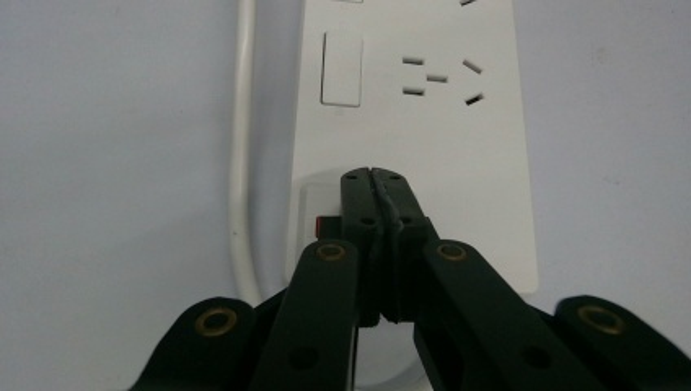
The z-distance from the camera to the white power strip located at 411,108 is 0.13 m.
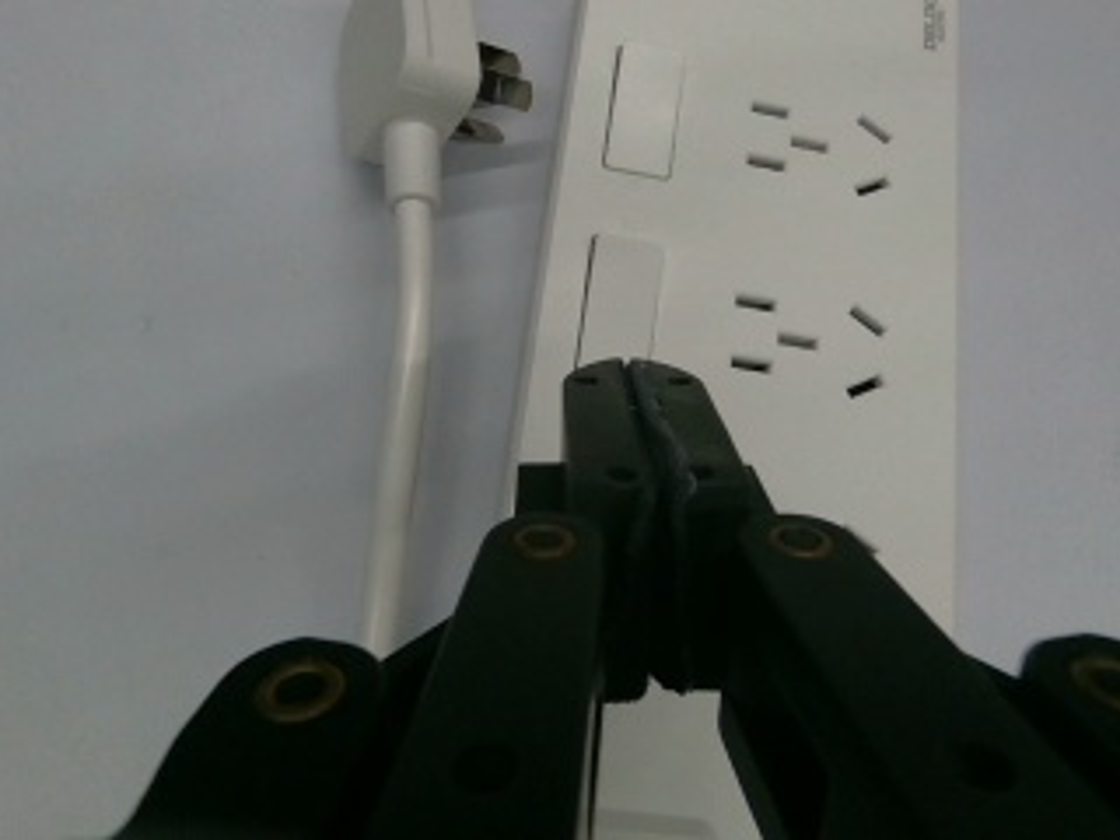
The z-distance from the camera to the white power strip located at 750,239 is 0.15 m.
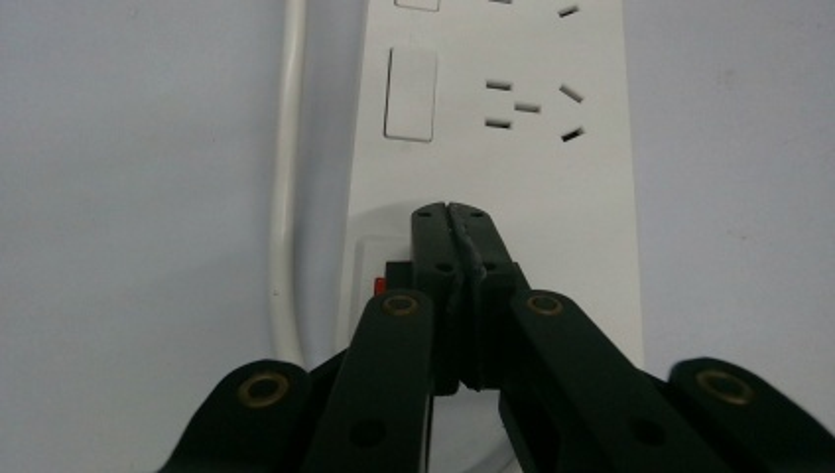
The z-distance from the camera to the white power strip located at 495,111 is 0.13 m.
